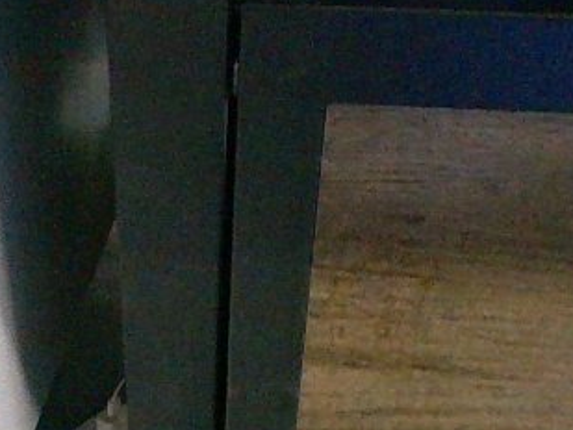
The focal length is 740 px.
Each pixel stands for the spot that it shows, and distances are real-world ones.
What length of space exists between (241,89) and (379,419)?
14.5cm

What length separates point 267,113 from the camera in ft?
0.71

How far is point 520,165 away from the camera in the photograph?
0.789 feet

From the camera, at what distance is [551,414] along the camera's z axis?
286 millimetres

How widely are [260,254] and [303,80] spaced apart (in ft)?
0.19

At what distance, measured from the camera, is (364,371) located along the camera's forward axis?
0.903 ft

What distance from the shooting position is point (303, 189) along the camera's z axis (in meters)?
0.23

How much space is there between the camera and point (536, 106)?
21.5 cm

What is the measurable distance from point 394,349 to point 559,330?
58mm

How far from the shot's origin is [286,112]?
0.709 feet

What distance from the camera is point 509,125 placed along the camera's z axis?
0.769ft

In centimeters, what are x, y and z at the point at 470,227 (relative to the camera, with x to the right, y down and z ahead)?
(5.9, 0.5, 24.9)

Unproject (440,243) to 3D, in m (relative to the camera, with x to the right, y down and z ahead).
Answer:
(0.050, 0.010, 0.252)

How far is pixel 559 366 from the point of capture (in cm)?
27.5

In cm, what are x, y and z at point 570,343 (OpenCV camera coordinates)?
(10.1, 4.7, 27.2)
